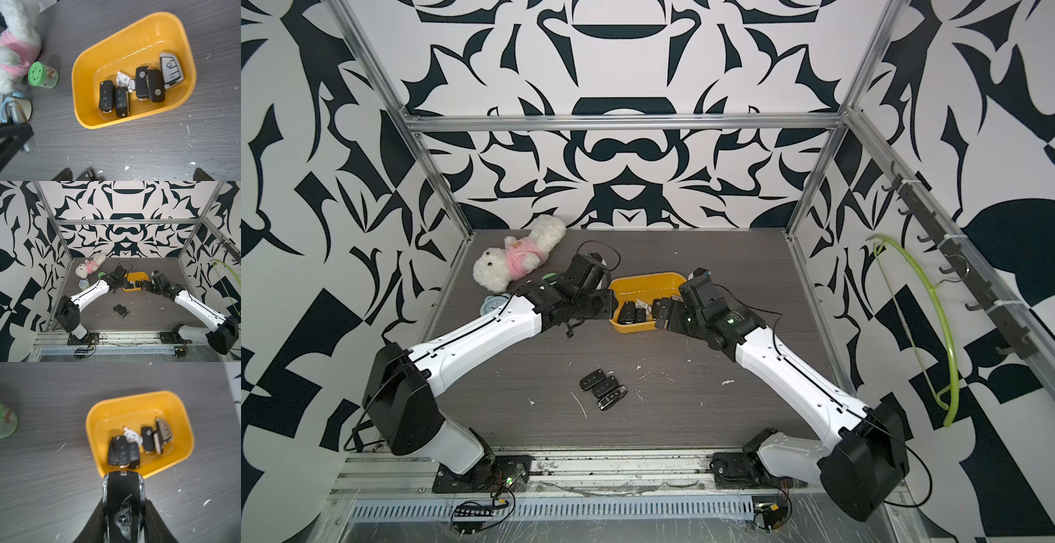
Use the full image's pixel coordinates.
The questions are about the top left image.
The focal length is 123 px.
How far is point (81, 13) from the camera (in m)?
0.401
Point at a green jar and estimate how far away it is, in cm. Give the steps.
Location: (43, 74)
Opposite edges: (38, 86), (48, 66)
Apparent size = √((48 − 38)² + (86 − 66)²) = 22 px
Physical size ≈ 6.3 cm
Depth = focal length × physical size / apparent size = 123 × 6.3 / 22 = 35.2 cm
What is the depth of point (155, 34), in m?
0.253
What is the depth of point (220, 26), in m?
0.232
